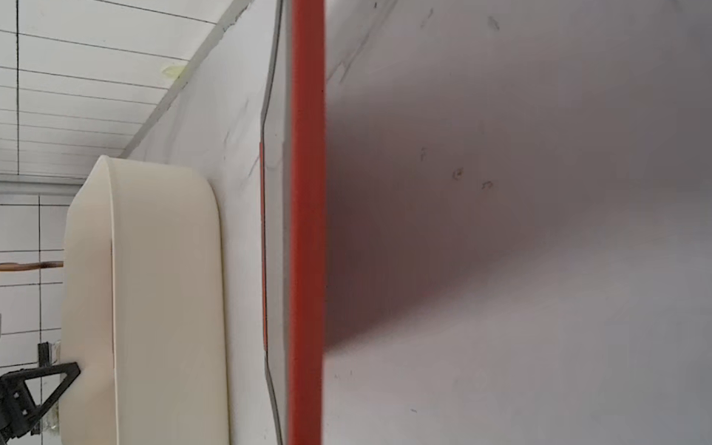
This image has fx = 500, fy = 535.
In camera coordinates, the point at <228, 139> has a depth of 34.4 cm.
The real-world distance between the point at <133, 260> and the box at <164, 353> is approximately 6.0 cm.
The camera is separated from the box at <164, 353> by 31.2 cm.
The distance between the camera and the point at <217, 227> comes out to 35.3 cm.
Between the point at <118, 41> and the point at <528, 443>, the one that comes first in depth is the point at <528, 443>.
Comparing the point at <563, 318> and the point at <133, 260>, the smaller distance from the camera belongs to the point at <563, 318>.
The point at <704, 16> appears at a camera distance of 11.5 cm.
